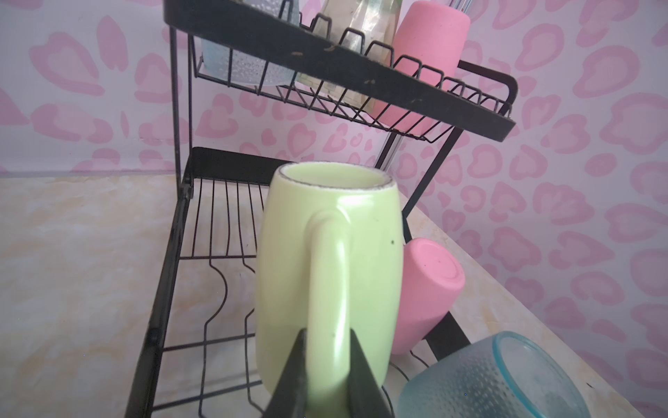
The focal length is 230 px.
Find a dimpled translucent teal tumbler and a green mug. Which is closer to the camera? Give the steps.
Dimpled translucent teal tumbler: at (499, 379), depth ≈ 14.7 cm
Green mug: at (330, 250), depth ≈ 7.9 cm
Comparison: 7.9 < 14.7
Answer: green mug
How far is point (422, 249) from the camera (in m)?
0.231
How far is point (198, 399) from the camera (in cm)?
17.9
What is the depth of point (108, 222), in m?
0.285
